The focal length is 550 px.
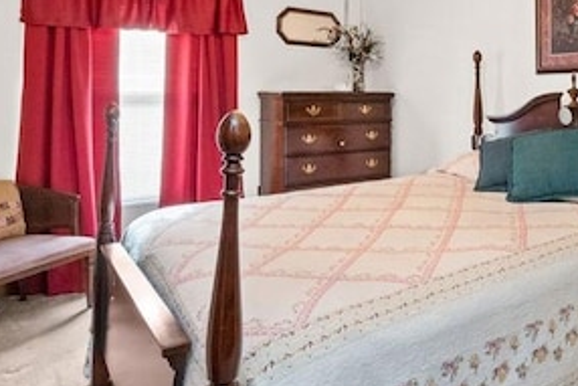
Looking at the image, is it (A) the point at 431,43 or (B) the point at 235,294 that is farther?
(A) the point at 431,43

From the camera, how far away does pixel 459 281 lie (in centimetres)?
156

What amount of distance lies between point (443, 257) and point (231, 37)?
10.2 ft

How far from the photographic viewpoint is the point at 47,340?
3.38 meters

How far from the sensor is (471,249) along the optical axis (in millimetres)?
1786

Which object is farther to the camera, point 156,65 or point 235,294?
point 156,65

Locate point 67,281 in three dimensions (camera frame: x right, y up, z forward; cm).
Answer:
(-136, -54, 408)

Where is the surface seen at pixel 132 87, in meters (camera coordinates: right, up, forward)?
(-1.08, 0.79, 4.30)

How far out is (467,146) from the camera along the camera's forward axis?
12.6 ft

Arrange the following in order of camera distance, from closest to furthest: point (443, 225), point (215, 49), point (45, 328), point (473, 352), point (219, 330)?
point (219, 330) → point (473, 352) → point (443, 225) → point (45, 328) → point (215, 49)

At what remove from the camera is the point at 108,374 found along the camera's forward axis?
275 cm

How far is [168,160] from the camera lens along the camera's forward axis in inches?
171

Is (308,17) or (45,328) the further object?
(308,17)

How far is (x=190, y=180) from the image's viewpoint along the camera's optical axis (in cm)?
440

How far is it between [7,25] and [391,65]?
8.92 feet

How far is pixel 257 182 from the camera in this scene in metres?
4.56

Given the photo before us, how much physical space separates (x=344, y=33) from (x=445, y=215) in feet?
9.26

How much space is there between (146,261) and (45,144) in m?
2.11

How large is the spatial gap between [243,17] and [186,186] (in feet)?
4.46

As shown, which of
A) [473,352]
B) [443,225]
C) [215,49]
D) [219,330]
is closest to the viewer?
[219,330]

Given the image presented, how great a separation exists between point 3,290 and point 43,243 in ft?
2.44

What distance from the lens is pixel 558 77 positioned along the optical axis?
3121 millimetres

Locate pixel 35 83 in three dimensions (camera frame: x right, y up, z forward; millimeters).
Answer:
(-1556, 727, 3912)
